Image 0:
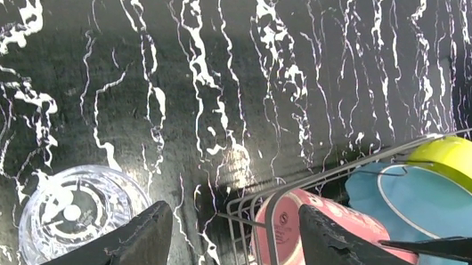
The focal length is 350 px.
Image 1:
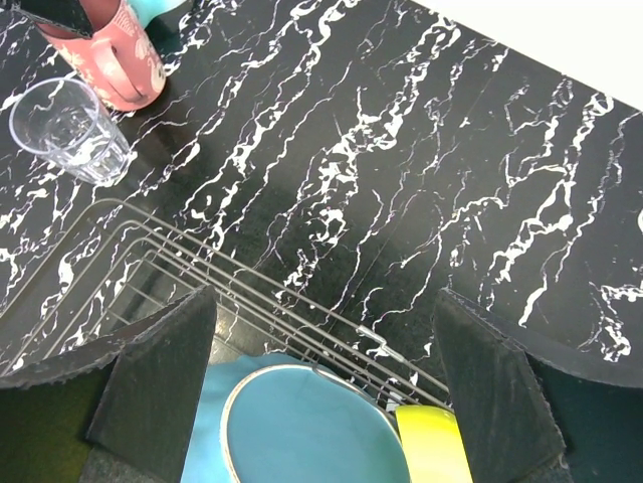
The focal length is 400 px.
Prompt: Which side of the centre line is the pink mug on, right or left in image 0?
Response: right

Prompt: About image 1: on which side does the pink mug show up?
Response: left

